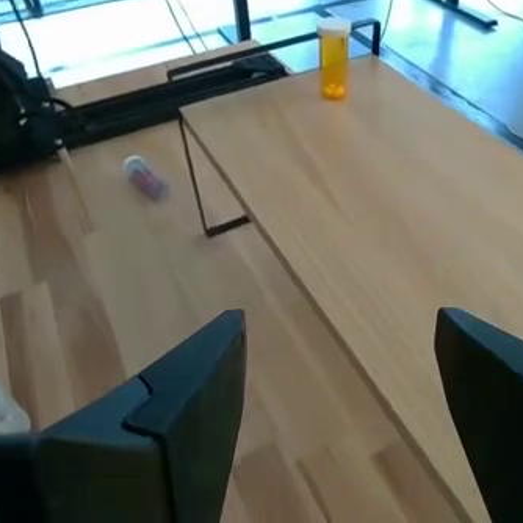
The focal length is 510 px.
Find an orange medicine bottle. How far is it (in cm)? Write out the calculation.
Pixel: (334, 27)
Edges: (334, 18), (334, 99)
Span in pixels = 99 - 18 = 81 px
Actual span ~ 6.3 cm
Distance = focal length * actual span / span in pixels = 510 * 6.3 / 81 = 39.7 cm
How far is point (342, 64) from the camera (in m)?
0.41
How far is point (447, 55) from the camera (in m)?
2.66
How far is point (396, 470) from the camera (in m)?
0.35
